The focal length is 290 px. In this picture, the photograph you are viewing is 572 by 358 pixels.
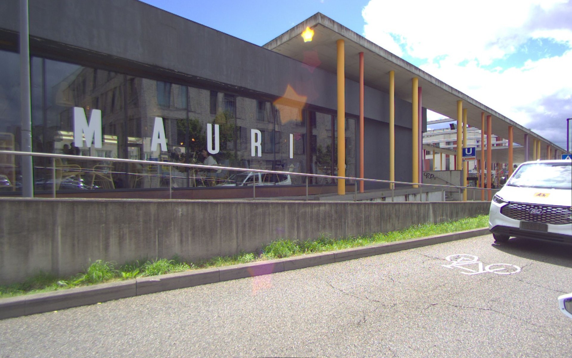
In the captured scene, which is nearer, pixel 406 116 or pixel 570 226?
pixel 570 226

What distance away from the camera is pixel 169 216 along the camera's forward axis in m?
4.45

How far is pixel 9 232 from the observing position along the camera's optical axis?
11.6 feet

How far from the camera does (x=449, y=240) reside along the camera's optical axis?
6.70m

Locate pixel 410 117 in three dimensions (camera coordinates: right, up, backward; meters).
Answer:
(6.17, 3.06, -14.76)

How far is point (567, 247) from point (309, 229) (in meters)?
5.57

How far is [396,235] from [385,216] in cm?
74

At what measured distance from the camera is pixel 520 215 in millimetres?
6226

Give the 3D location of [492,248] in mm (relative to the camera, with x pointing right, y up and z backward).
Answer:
(4291, -1354, -6153)

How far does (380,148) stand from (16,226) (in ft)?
45.8

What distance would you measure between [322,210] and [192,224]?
2630mm

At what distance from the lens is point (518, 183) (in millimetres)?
6641

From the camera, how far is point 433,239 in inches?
258

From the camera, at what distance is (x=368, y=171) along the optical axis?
46.4 feet

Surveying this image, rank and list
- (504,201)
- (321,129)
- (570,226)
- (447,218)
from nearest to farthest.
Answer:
(570,226)
(504,201)
(447,218)
(321,129)

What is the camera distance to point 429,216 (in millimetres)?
8669

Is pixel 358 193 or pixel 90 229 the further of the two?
pixel 358 193

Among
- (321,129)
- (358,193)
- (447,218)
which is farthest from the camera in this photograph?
(321,129)

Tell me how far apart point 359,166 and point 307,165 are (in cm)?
215

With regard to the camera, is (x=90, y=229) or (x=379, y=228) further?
(x=379, y=228)

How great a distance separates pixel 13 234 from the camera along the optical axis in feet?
11.7

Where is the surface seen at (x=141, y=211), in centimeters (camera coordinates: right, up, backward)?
(-213, -42, -425)

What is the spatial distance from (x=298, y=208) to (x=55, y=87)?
626 centimetres
